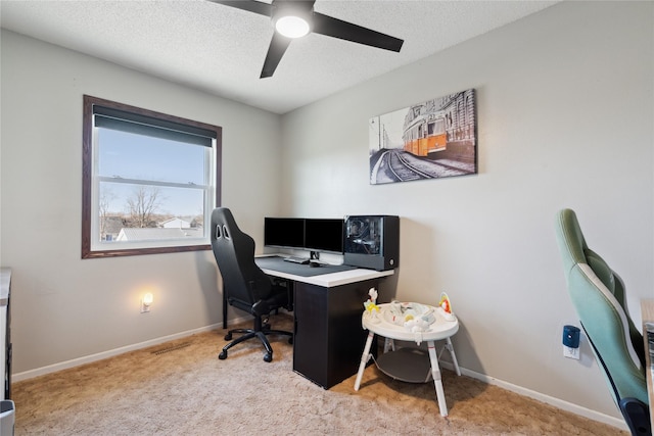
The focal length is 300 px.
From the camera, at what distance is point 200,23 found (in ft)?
6.53

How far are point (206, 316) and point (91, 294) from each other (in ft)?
3.32

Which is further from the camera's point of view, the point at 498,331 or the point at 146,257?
the point at 146,257

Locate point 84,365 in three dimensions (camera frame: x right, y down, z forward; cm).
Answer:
(-186, 113, 231)

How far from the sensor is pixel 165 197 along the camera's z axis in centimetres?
289

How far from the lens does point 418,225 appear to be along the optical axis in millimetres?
2424

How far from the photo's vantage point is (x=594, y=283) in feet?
2.89

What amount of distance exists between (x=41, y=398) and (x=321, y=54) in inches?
119

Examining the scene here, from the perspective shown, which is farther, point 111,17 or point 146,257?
point 146,257

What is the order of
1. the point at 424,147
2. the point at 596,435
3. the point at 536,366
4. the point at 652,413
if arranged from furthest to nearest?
the point at 424,147 → the point at 536,366 → the point at 596,435 → the point at 652,413

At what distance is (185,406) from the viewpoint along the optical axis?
5.94ft

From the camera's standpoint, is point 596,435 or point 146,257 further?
point 146,257

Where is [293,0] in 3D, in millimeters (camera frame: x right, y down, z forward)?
(-148, -969, 1342)

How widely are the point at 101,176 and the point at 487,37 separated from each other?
3150mm

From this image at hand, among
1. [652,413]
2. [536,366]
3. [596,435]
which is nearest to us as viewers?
[652,413]

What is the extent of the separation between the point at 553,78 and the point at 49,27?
3267mm

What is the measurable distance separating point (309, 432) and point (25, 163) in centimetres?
258

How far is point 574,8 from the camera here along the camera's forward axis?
1.75 m

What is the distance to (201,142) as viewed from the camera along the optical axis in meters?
3.07

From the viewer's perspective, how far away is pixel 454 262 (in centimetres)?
221

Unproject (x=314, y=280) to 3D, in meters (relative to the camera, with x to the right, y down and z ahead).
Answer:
(-0.09, 0.43, 2.06)

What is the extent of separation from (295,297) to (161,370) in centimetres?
114

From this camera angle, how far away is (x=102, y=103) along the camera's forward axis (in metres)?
2.43
